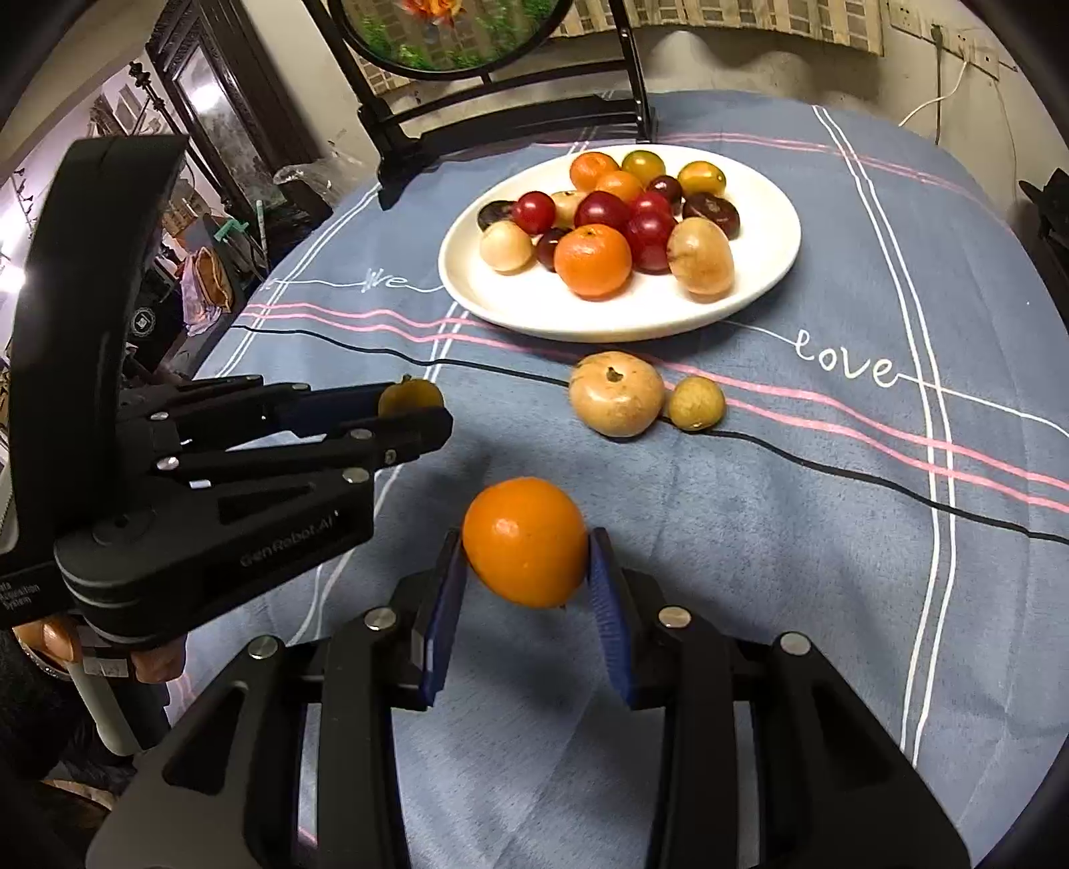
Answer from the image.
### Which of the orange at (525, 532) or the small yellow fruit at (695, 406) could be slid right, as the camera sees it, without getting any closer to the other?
The small yellow fruit.

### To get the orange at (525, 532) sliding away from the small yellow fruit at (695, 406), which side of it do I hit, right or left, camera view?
Right.

